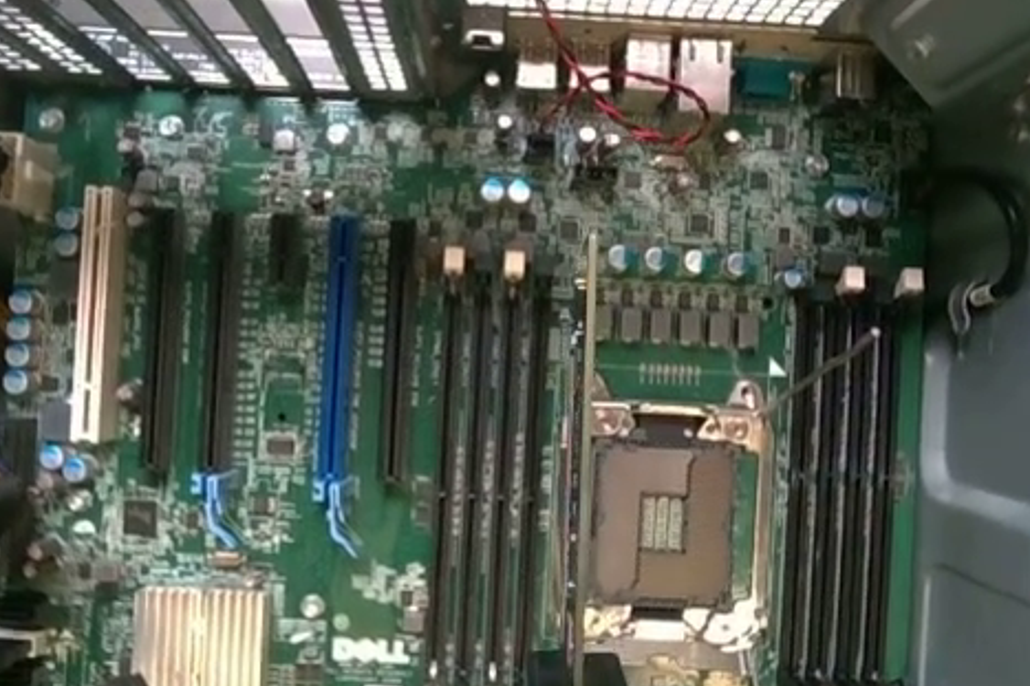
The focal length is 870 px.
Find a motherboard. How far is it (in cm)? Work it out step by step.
Location: (422, 398)
Opposite edges: (37, 483), (916, 440)
Span in pixels = sqrt((916 - 37)**2 + (483 - 440)**2) = 880 px
True span ~ 30.4 cm
Distance from the camera = focal length * true span / span in pixels = 870 * 30.4 / 880 = 30.1 cm
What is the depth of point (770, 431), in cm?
30.7
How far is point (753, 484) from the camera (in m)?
0.307
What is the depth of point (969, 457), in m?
0.287
